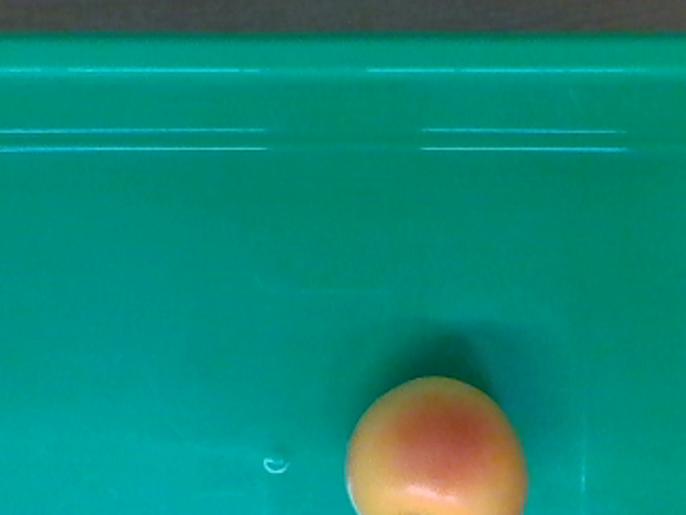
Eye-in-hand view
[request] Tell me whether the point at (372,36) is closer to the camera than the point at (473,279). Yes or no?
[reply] Yes
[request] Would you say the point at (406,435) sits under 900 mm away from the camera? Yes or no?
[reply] Yes
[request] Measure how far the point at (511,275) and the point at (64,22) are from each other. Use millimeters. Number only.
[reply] 188
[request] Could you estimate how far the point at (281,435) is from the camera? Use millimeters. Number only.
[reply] 479
